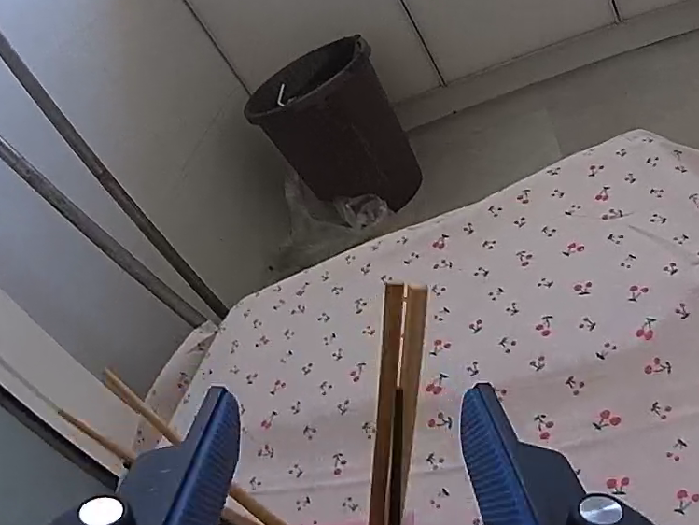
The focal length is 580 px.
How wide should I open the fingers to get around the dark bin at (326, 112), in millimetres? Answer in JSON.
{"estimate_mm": 213}
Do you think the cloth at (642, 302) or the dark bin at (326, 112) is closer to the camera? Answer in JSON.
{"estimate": "cloth"}
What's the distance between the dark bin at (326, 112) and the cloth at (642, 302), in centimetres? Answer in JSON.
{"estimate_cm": 68.9}
